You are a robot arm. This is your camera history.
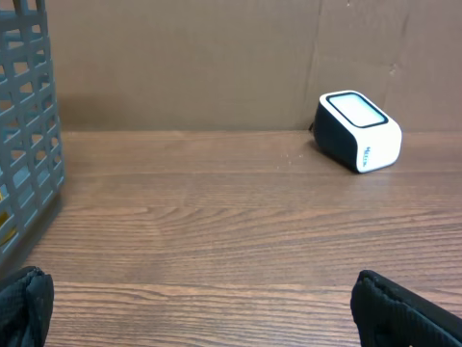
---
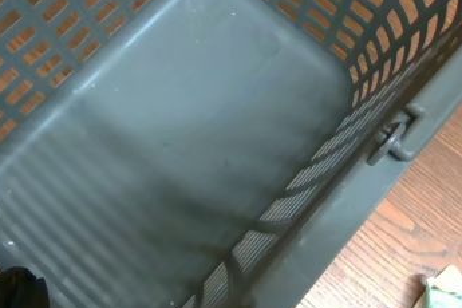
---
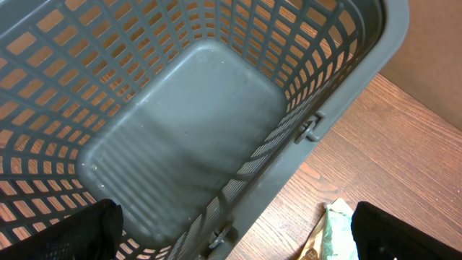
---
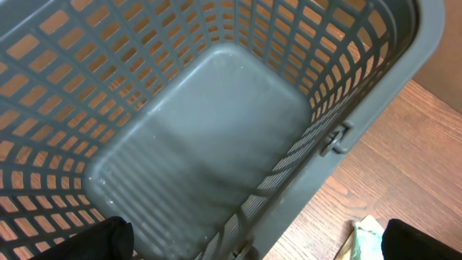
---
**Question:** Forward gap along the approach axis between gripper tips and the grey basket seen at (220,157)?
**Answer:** Roughly 30.5 centimeters.

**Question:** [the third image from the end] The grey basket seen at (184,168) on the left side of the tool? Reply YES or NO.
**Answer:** YES.

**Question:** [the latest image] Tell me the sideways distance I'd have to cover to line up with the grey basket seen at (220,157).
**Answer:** For the grey basket seen at (220,157): 5.5 centimeters to the left.

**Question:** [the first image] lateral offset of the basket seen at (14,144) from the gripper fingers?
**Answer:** Looks like 16.1 centimeters to the left.

